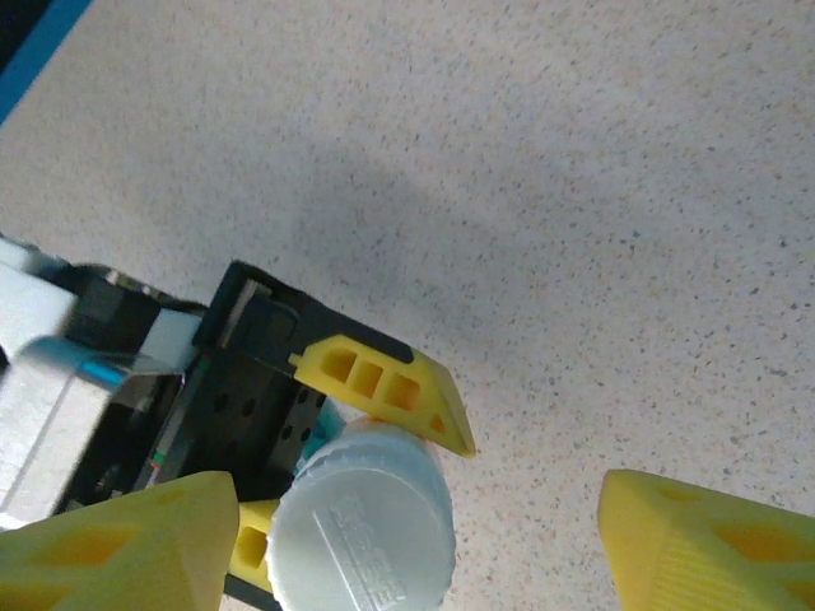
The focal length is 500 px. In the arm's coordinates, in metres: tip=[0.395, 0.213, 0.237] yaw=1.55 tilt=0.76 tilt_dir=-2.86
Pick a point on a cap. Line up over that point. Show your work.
Cap: pixel (363, 528)
Where the gripper would land: (436, 488)
Offset right in the picture ≈ -0.016 m
Offset up in the picture ≈ -0.008 m
Picture right, in the arm's axes = (cos(yaw), sin(yaw)) = (cos(1.55), sin(1.55)) = (0.021, 1.000)
Picture up, in the arm's axes = (-sin(yaw), cos(yaw)) = (-1.000, 0.021)
Move = offset right × picture right + offset up × picture up = -0.016 × (0.021, 1.000) + (-0.008) × (-1.000, 0.021) = (0.008, -0.016) m
Goal = tip + move = (0.395, 0.213) + (0.008, -0.016) = (0.403, 0.197) m
Distance to move = √(0.008² + (-0.016)²) = 0.018 m
Lined up before the move (within 0.02 m)? 0.018 < 0.02, so yes
